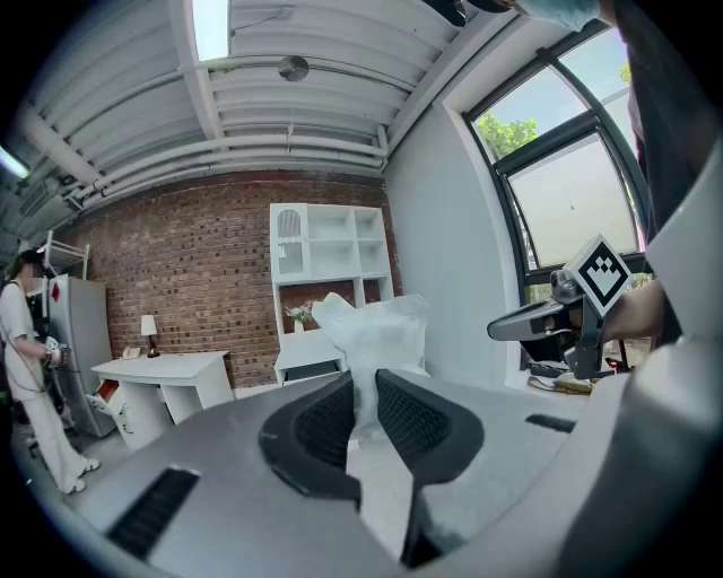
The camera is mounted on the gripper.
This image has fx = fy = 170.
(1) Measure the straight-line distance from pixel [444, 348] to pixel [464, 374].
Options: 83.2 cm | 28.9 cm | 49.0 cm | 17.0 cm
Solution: 28.9 cm
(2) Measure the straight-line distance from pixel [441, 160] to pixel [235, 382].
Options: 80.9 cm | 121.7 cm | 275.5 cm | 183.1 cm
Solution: 275.5 cm
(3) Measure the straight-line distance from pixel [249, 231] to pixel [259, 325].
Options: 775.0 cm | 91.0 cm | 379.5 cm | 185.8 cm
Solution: 91.0 cm
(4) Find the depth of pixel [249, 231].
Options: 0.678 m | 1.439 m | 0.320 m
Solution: 1.439 m
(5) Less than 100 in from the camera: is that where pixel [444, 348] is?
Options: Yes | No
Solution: Yes
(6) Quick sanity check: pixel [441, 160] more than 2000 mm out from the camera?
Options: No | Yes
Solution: No
